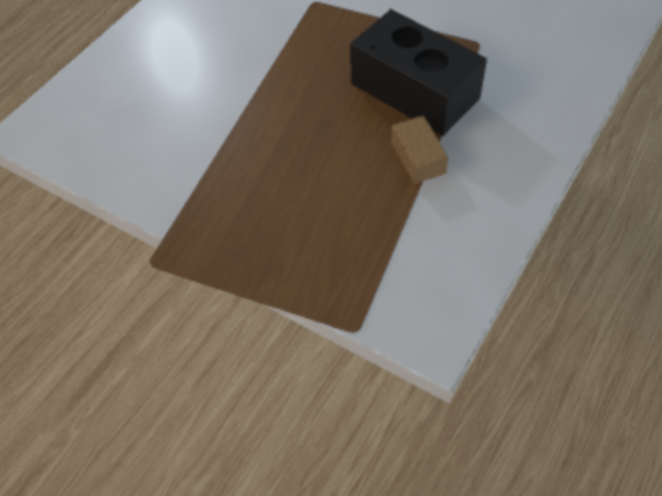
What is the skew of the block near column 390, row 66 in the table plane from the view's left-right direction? 40 degrees.
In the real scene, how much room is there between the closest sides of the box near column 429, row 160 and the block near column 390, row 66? 0.010 metres.
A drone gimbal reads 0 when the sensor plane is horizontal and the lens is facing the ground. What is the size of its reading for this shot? 34 degrees.
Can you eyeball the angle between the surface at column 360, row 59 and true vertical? 1 degree.
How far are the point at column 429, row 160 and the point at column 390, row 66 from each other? 0.114 metres.
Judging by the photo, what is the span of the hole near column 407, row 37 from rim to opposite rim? 0.035 metres.
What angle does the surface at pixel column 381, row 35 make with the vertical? 89 degrees.
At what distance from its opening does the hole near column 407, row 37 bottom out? 0.016 metres.
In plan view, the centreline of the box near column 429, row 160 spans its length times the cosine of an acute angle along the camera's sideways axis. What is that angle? 70 degrees.
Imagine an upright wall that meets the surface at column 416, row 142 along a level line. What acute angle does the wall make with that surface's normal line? 0 degrees.
